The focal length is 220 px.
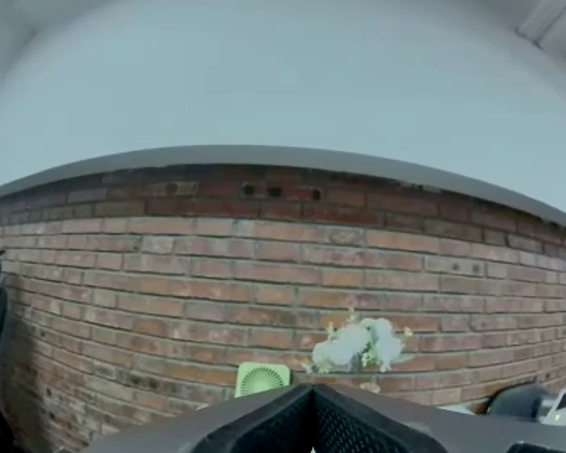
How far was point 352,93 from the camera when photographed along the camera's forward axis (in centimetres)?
55.9

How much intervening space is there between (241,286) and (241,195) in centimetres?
25.9

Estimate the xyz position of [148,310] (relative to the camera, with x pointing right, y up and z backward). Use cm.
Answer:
(-39.8, -22.6, -57.3)

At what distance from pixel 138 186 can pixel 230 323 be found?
53.7 cm

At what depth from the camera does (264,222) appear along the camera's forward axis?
625 mm

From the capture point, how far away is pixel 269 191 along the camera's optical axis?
65.1 centimetres

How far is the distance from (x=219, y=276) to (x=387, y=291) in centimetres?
46.7

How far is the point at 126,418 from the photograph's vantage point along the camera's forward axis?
0.47 meters

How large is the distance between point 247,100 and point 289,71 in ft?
0.51

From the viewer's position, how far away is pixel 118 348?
0.54m

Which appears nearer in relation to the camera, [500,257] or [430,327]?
[430,327]

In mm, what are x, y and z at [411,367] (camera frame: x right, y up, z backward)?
(360, -384, -477)

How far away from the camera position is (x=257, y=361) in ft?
1.69

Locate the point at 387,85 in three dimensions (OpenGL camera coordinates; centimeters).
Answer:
(28.2, 41.5, -56.6)

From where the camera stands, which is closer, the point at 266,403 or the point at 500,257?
the point at 266,403

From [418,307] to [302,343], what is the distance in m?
0.35

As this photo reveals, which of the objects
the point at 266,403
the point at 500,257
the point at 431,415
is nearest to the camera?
the point at 431,415

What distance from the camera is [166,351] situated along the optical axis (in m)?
0.53

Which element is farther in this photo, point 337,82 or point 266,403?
point 337,82

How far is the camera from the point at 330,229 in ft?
1.99

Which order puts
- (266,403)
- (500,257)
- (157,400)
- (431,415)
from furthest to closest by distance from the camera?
(500,257), (157,400), (266,403), (431,415)

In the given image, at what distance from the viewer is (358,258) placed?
1.900 ft

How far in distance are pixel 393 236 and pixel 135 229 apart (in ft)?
2.56
